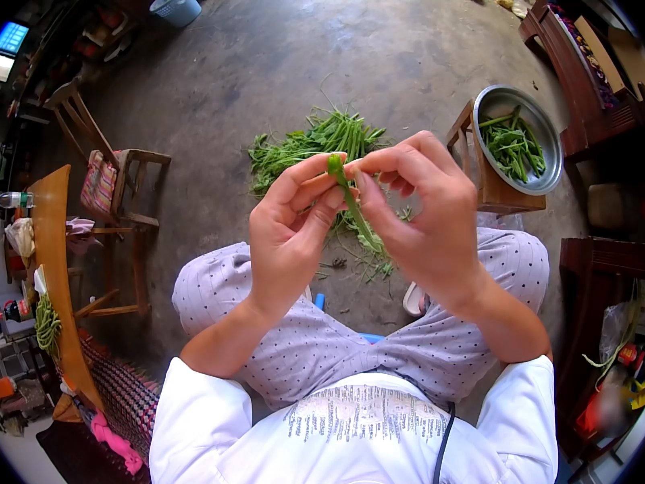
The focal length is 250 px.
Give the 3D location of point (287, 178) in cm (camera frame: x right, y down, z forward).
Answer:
(-2.6, -4.7, 17.9)

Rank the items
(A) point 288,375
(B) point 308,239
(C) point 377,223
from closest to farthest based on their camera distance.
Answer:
(C) point 377,223 < (B) point 308,239 < (A) point 288,375

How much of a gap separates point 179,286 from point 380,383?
1.190ft

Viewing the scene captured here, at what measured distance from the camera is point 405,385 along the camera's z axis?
14.59 inches

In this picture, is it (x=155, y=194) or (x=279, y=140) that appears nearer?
(x=279, y=140)

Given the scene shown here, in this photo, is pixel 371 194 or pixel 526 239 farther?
pixel 526 239

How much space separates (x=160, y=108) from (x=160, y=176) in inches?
15.64

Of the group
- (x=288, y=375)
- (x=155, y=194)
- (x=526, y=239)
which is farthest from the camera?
(x=155, y=194)

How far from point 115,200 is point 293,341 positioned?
2.692ft

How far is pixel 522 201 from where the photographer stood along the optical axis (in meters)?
0.439

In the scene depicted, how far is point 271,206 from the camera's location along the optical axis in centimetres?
18.0

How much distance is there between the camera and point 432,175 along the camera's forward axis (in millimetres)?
135

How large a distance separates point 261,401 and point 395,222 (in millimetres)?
461

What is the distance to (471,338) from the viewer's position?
305 millimetres

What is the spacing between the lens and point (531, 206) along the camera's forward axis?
0.447 m

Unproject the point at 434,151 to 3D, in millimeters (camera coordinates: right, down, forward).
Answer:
(74, -59, 144)

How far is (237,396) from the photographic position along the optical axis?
25.3 centimetres

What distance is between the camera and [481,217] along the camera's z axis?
0.658 m

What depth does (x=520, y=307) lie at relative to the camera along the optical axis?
0.194 metres

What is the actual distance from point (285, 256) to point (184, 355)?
0.226 meters

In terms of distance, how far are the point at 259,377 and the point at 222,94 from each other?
3.479ft

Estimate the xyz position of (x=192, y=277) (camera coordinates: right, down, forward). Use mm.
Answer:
(-184, 51, 315)

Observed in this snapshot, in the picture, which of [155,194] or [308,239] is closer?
[308,239]
